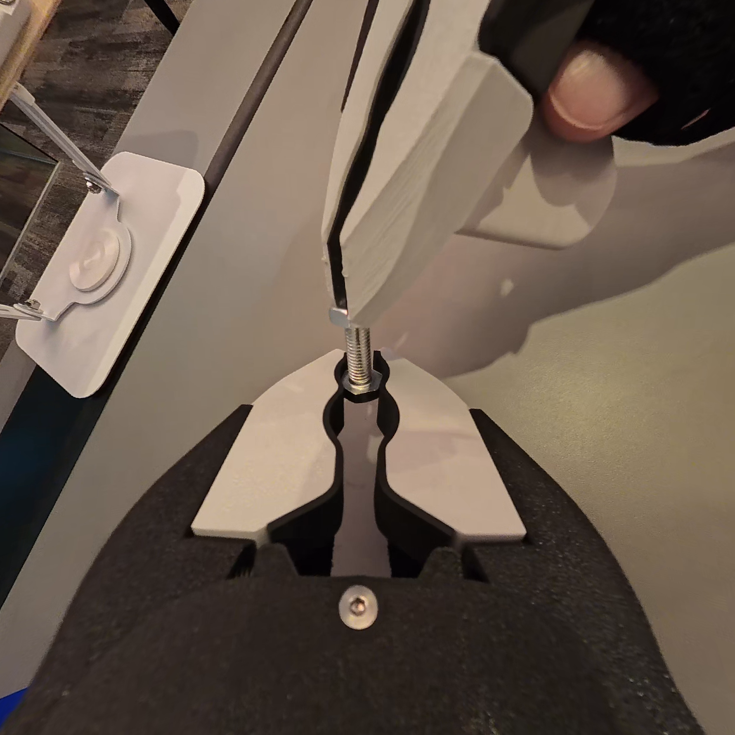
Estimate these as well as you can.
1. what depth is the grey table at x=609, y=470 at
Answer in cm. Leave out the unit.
15.3
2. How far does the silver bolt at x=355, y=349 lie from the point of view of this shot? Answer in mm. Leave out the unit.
101
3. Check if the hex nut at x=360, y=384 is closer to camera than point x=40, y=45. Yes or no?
yes
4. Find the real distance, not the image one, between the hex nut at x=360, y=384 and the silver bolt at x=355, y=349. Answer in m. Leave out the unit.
0.014
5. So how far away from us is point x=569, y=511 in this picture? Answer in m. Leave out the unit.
0.068
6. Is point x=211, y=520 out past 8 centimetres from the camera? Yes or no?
no
